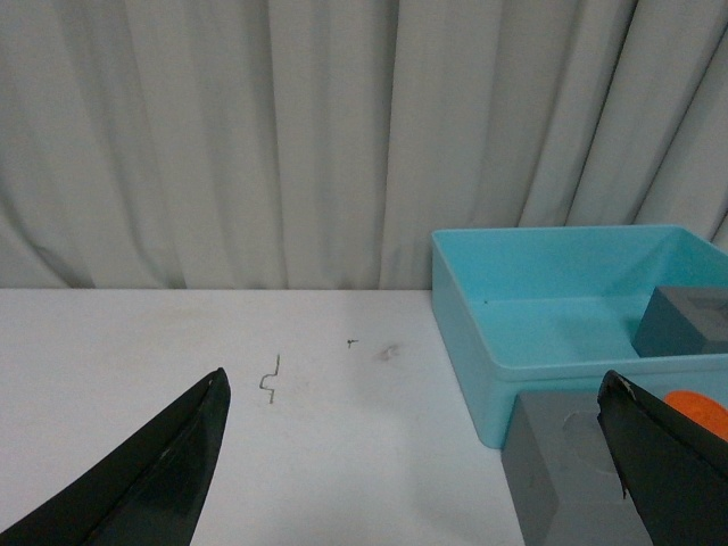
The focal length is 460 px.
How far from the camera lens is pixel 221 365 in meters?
0.482

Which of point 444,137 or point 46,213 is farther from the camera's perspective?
point 46,213

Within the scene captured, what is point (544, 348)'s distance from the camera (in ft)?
1.659

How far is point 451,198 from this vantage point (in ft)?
1.720

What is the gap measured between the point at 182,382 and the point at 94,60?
32.8cm

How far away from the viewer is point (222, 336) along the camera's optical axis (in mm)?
523

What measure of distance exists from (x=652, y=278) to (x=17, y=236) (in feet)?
2.624

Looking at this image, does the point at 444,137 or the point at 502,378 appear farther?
the point at 444,137

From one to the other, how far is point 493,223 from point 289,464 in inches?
14.18

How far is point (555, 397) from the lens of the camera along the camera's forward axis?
33.5cm

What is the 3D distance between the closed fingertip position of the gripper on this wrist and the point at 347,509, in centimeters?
29.0

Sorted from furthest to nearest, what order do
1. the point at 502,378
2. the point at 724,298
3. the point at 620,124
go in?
the point at 620,124
the point at 724,298
the point at 502,378

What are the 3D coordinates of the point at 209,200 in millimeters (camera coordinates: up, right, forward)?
(89, -173, 511)

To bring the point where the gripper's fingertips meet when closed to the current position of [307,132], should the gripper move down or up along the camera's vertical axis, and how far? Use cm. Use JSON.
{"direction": "up", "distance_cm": 17.4}

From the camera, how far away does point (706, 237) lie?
57.5cm

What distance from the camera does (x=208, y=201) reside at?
51.2cm

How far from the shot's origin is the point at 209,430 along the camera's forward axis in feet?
0.293

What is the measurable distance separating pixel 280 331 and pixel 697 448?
48.2cm

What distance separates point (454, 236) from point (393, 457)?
0.259 m

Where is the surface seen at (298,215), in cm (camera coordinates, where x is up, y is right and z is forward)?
(7.5, -7.6, 53.3)

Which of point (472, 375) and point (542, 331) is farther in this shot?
point (542, 331)

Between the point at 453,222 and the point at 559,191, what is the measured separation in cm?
12.7

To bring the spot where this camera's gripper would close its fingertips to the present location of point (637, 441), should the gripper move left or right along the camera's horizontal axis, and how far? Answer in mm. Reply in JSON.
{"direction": "right", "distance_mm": 44}

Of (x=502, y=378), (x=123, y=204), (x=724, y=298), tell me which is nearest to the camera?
(x=502, y=378)

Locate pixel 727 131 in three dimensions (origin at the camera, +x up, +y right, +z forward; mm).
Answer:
(160, 394, 487)

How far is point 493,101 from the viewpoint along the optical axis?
1.551ft

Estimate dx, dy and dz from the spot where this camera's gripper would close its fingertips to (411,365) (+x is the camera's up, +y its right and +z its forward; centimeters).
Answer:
(-7.0, 4.2, 38.0)
